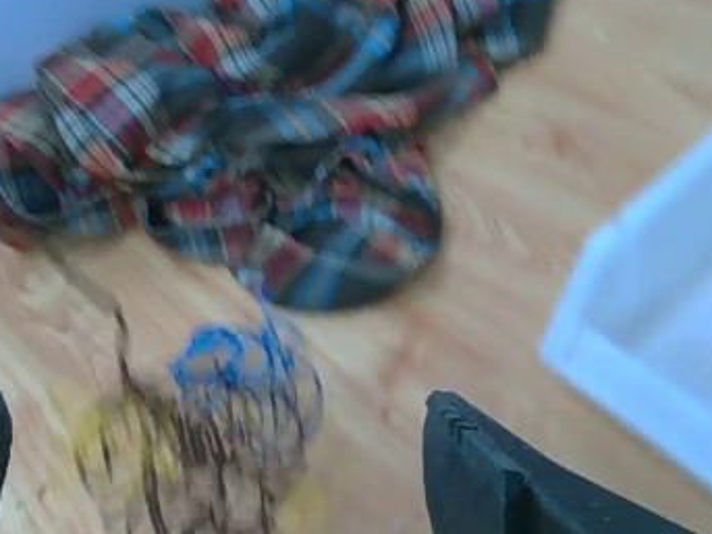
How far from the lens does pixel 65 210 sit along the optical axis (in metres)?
0.585

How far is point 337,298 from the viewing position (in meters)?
0.527

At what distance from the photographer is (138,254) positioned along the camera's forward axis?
0.607 m

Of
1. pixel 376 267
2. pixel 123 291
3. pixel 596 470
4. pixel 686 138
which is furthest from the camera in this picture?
pixel 123 291

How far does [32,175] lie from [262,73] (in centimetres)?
16.7

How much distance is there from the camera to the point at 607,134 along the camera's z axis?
568 mm

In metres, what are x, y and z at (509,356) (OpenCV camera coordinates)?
(0.080, 0.048, 0.490)

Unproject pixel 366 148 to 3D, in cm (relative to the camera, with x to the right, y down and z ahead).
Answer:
(0.4, -7.1, 54.9)

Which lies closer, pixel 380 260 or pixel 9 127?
pixel 380 260

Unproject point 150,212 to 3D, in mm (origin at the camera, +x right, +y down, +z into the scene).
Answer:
(-137, -36, 583)

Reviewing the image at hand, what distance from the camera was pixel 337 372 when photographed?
0.509 meters

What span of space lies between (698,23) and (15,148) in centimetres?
44.9

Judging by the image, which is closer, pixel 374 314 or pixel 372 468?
pixel 372 468

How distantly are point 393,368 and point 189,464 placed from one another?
0.126 meters

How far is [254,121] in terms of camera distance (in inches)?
21.54

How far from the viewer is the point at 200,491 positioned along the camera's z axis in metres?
0.482

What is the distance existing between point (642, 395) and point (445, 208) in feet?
0.624

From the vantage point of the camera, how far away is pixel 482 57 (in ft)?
1.978

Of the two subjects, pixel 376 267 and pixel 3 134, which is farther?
pixel 3 134

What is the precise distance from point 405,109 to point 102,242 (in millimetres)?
234

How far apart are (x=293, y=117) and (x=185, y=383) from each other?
0.173m

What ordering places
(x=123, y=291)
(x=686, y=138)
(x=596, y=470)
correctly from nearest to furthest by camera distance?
(x=596, y=470), (x=686, y=138), (x=123, y=291)

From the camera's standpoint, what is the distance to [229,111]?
1.836ft
